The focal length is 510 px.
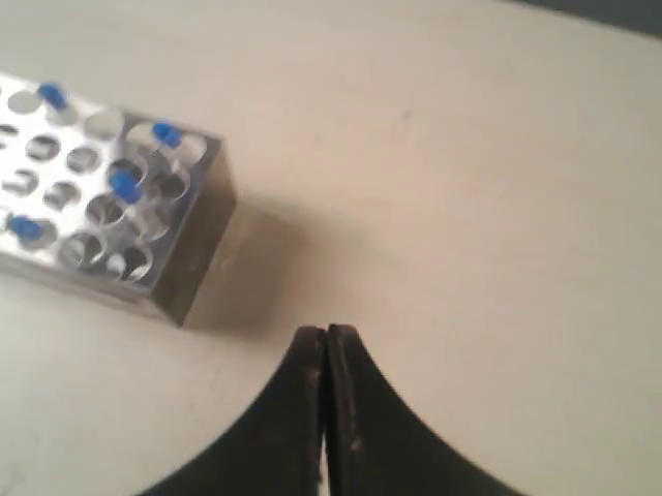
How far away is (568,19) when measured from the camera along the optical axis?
521 millimetres

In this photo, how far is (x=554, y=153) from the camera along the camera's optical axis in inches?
17.60

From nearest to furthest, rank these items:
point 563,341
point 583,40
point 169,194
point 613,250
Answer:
1. point 169,194
2. point 563,341
3. point 613,250
4. point 583,40

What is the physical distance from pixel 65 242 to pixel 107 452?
0.439 feet

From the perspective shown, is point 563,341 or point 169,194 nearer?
point 169,194

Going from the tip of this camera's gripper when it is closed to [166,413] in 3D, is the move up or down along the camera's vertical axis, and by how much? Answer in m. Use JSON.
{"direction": "down", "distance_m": 0.088}

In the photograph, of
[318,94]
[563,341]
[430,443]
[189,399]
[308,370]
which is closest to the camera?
[430,443]

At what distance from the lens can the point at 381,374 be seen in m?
0.094

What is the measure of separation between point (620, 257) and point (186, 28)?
42.8 centimetres

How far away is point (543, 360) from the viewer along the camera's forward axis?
1.193 ft

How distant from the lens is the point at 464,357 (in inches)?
14.17

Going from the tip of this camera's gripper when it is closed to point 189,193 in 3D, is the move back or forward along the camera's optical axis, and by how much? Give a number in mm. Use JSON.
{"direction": "forward", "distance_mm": 177}

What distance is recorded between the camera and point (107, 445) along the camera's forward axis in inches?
12.44

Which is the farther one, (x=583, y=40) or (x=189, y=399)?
(x=583, y=40)

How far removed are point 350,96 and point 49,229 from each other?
0.900 feet

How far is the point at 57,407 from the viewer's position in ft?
1.058

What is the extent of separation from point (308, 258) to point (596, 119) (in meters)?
0.298

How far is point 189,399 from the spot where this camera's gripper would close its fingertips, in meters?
0.245

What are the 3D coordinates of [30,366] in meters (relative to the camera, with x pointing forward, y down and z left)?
(0.332, 0.090, 0.193)

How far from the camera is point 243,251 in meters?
0.383

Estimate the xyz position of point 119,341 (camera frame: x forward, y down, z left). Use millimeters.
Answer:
(344, 77, 141)

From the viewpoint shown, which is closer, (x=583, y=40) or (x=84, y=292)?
(x=84, y=292)

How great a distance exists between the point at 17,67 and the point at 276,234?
279mm

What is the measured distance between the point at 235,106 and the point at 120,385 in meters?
0.242

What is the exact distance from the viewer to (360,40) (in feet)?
1.620

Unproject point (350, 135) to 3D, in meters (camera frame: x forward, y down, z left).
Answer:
(0.440, -0.078, -0.017)

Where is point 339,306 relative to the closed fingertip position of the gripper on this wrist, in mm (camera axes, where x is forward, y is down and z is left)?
(249, 26, -8)
